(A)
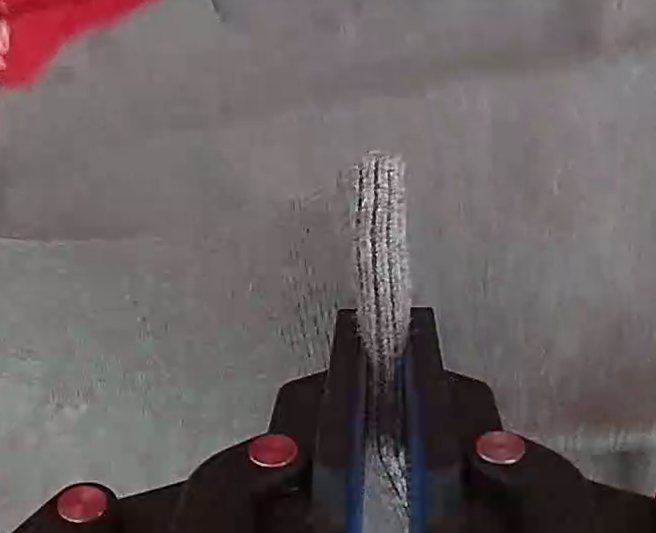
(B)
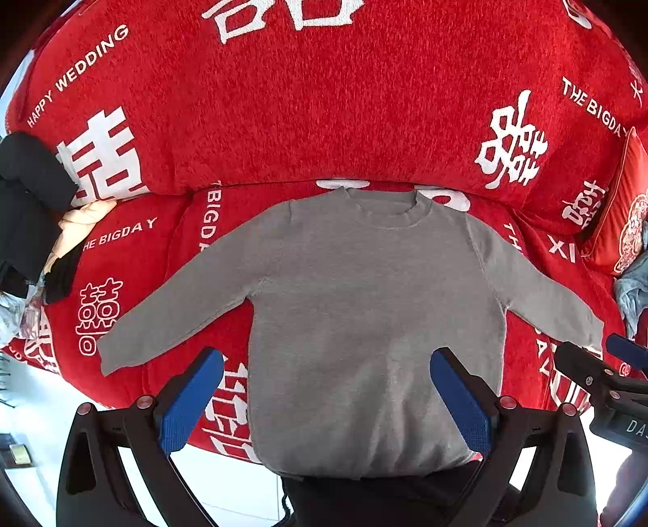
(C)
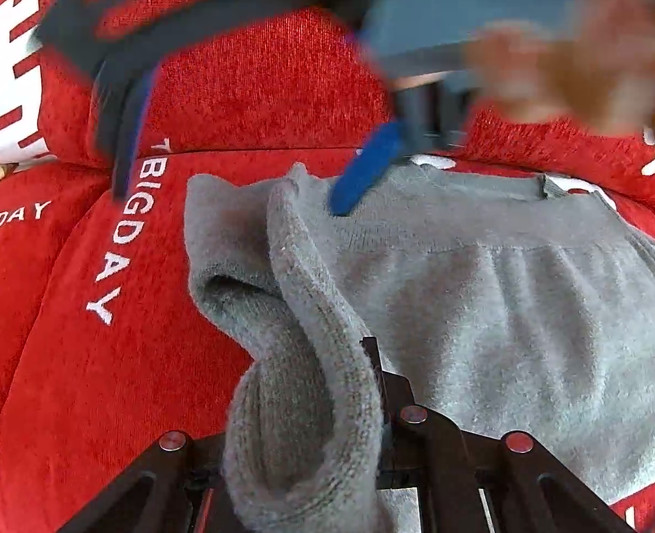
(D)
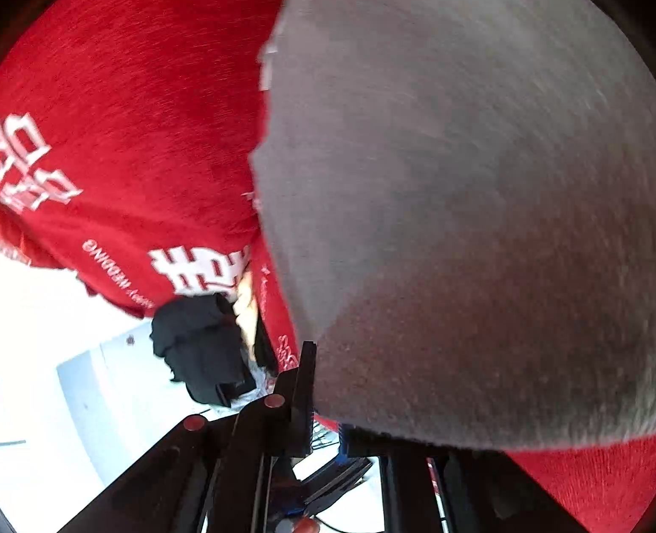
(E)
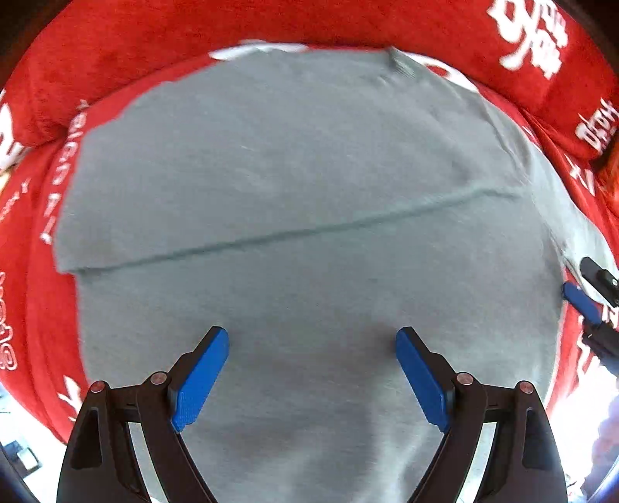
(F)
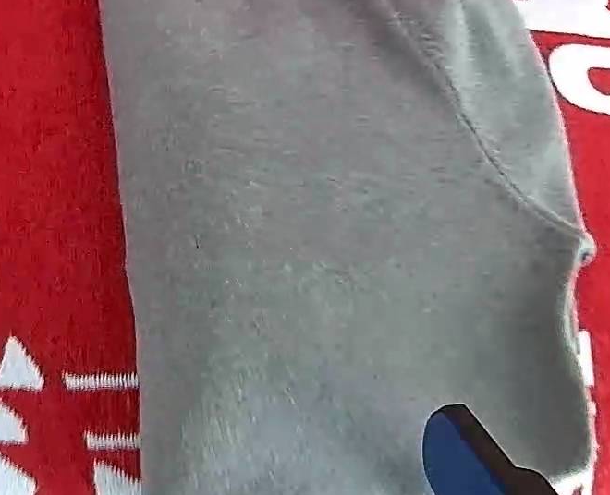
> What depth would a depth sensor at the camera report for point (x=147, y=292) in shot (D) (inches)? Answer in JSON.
{"value_in": 26.5}
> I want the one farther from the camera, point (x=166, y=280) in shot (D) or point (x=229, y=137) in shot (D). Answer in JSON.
{"value": "point (x=166, y=280) in shot (D)"}
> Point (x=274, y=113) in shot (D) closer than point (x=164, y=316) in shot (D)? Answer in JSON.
{"value": true}
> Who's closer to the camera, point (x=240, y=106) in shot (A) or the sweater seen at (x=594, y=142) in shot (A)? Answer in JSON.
{"value": "sweater seen at (x=594, y=142) in shot (A)"}
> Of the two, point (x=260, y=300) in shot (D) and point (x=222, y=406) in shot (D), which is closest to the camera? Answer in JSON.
{"value": "point (x=260, y=300) in shot (D)"}
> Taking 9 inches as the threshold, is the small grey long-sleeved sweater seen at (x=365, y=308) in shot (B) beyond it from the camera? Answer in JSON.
{"value": true}
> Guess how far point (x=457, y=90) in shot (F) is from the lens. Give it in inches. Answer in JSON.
{"value_in": 9.9}
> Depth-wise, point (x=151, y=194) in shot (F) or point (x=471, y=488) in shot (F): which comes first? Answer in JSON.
{"value": "point (x=471, y=488) in shot (F)"}
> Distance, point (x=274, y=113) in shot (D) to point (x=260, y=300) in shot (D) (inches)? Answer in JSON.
{"value_in": 21.5}
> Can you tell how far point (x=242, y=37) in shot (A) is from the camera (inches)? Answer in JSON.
{"value_in": 12.4}
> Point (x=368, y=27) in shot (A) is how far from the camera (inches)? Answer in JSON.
{"value_in": 10.9}
